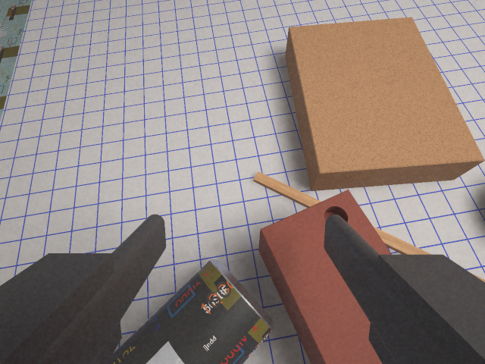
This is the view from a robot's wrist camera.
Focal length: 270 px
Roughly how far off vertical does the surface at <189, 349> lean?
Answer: 85 degrees
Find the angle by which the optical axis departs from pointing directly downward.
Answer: 25 degrees
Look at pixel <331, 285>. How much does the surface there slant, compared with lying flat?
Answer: 0 degrees
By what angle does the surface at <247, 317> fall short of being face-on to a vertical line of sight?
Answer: 27 degrees
